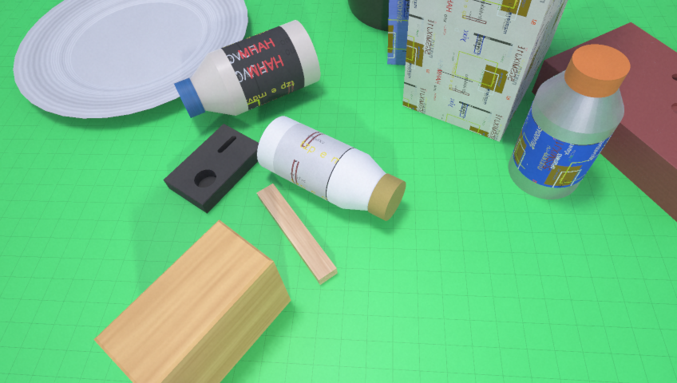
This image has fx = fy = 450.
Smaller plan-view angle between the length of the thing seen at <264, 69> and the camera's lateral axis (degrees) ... 28
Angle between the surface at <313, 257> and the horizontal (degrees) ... 0
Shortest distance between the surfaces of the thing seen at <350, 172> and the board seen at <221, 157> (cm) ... 1.4
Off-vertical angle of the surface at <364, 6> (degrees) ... 9
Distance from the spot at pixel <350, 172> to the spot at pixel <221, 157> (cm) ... 11.3
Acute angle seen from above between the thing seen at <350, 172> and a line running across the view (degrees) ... 33
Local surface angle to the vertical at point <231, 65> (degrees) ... 65
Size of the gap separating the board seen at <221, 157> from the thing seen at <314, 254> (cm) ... 2.4
